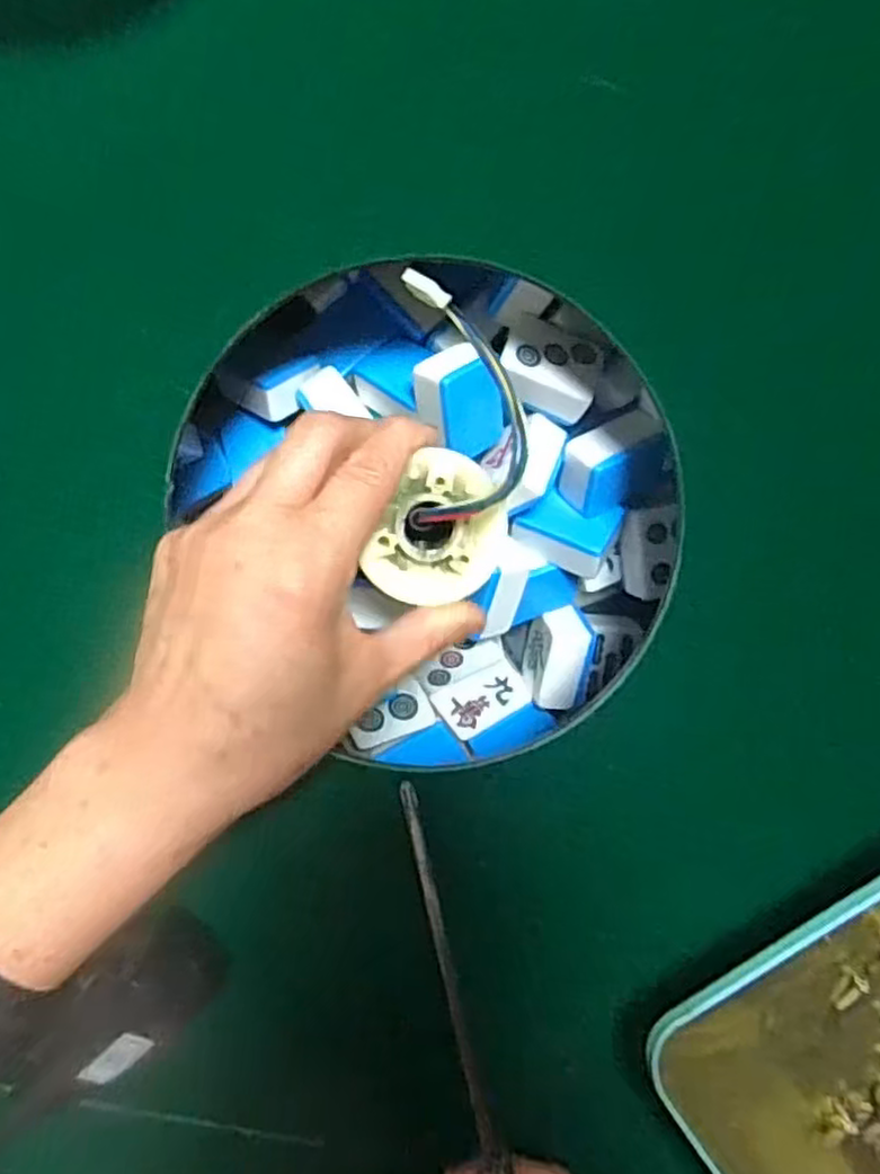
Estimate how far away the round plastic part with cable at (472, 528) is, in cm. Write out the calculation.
Endpoints: (437, 283), (394, 601)
Real size ~ 11.4 cm
Size in pixels = sqrt((437 - 394)**2 + (601 - 283)**2) = 321 px
Focal length ~ 790 px
Distance = focal length * real size / size in pixels = 790 * 11.4 / 321 = 28.1 cm
